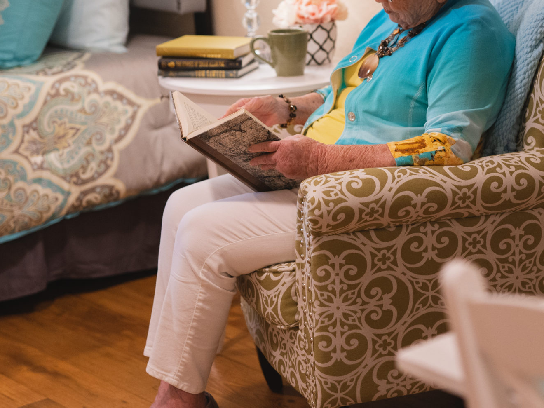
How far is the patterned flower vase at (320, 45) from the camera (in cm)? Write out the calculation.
Endpoints: (320, 23), (320, 65)
Actual span ≈ 11.2 cm
Apparent span = 65 − 23 = 42 px
Focal length ≈ 990 px
Depth = focal length × actual span / apparent span = 990 × 11.2 / 42 = 264.0 cm
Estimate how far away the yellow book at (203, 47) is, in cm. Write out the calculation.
Endpoints: (158, 44), (250, 48)
Actual span ≈ 24.6 cm
Apparent span = √((250 − 158)² + (48 − 44)²) = 92 px
Depth = focal length × actual span / apparent span = 990 × 24.6 / 92 = 264.7 cm
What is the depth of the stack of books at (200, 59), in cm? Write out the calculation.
Endpoints: (157, 57), (254, 57)
Actual span ≈ 25.7 cm
Apparent span = 254 − 157 = 97 px
Depth = focal length × actual span / apparent span = 990 × 25.7 / 97 = 262.3 cm
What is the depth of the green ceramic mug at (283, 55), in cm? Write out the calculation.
Endpoints: (250, 50), (306, 50)
Actual span ≈ 14.3 cm
Apparent span = 306 − 250 = 56 px
Depth = focal length × actual span / apparent span = 990 × 14.3 / 56 = 252.8 cm
